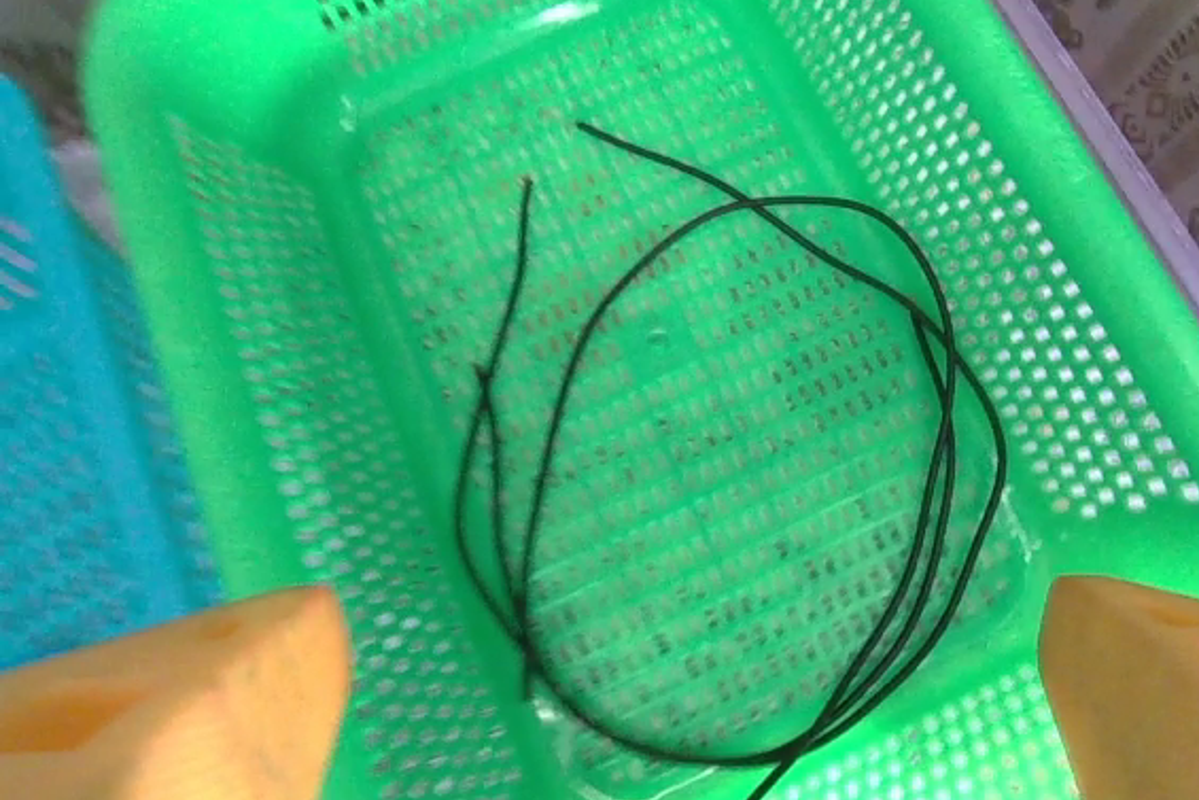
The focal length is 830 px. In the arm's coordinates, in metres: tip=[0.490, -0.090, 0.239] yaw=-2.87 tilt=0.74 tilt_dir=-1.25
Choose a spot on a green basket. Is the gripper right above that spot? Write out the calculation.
Green basket: at (370, 35)
Going straight down, the gripper lands at: (720, 584)
Error right in the image ≈ -0.134 m
Error up in the image ≈ 0.213 m
Image right, in the arm's axes = (cos(yaw), sin(yaw)) = (cos(-2.87), sin(-2.87)) = (-0.963, -0.268)
Image up, in the arm's axes = (-sin(yaw), cos(yaw)) = (0.268, -0.963)
Move = error right × image right + error up × image up = -0.134 × (-0.963, -0.268) + 0.213 × (0.268, -0.963) = (0.186, -0.169) m
New position = tip + move = (0.490, -0.090) + (0.186, -0.169) = (0.676, -0.259) m
Length of the move = √(0.186² + (-0.169)²) = 0.251 m
Lined up (within 0.02 m)? 0.251 ≥ 0.02, so no
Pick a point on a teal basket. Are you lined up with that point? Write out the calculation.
Teal basket: at (92, 523)
Going straight down, the gripper lands at: (720, 584)
Error right in the image ≈ -0.241 m
Error up in the image ≈ 0.026 m
Image right, in the arm's axes = (cos(yaw), sin(yaw)) = (cos(-2.87), sin(-2.87)) = (-0.963, -0.268)
Image up, in the arm's axes = (-sin(yaw), cos(yaw)) = (0.268, -0.963)
Move = error right × image right + error up × image up = -0.241 × (-0.963, -0.268) + 0.026 × (0.268, -0.963) = (0.239, 0.040) m
New position = tip + move = (0.490, -0.090) + (0.239, 0.040) = (0.729, -0.050) m
Length of the move = √(0.239² + 0.040²) = 0.242 m
Lined up (within 0.02 m)? 0.242 ≥ 0.02, so no
